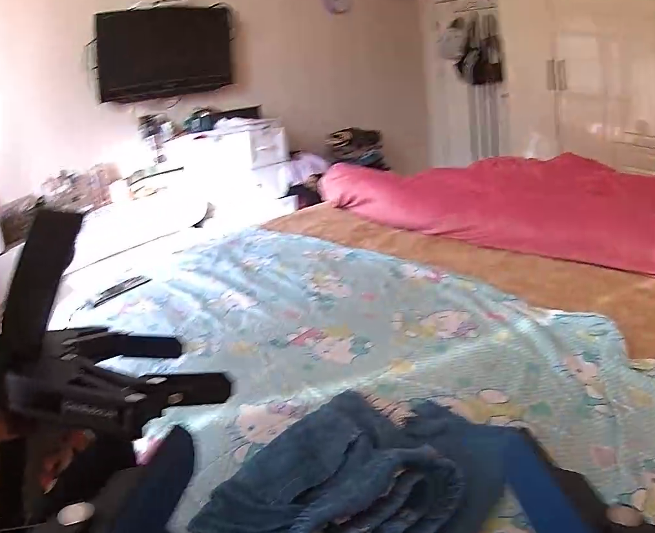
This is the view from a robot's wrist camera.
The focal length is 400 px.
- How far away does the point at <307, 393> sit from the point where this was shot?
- 43.0 centimetres
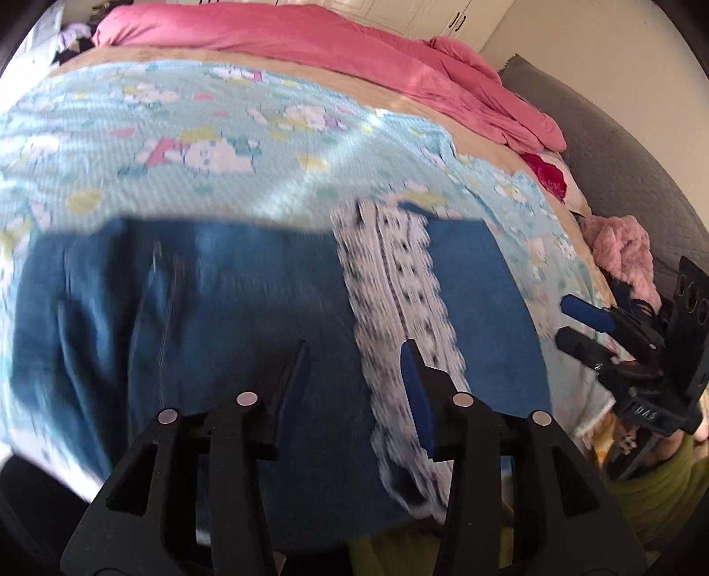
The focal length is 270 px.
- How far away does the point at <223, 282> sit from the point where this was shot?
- 13.0 centimetres
